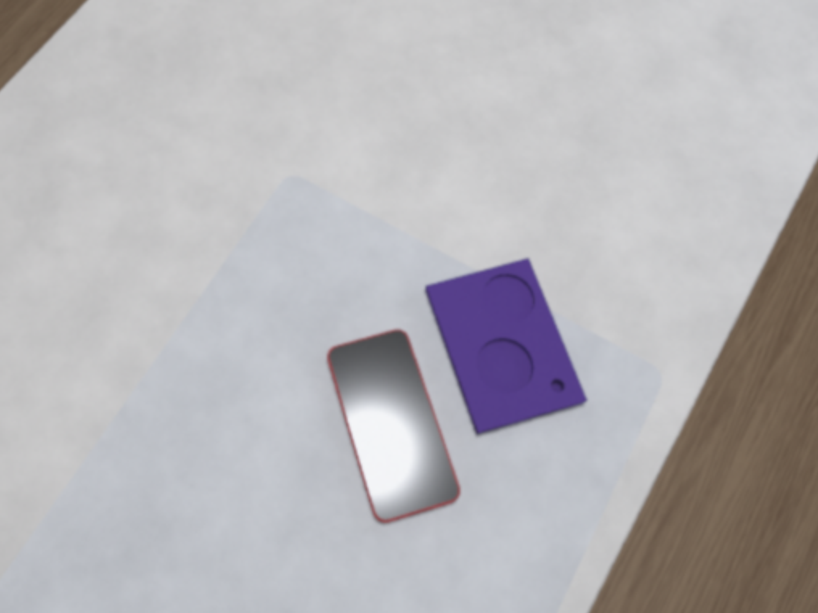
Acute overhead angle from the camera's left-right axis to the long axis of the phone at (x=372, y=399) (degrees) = 72
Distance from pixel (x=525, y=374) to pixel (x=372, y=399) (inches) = 5.0
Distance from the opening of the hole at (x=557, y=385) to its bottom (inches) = 0.4
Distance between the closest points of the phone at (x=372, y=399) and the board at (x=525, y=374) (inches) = 1.1
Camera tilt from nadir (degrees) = 21
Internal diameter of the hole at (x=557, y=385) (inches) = 0.4
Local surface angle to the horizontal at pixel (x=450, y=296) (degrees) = 0
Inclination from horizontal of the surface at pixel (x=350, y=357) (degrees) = 0
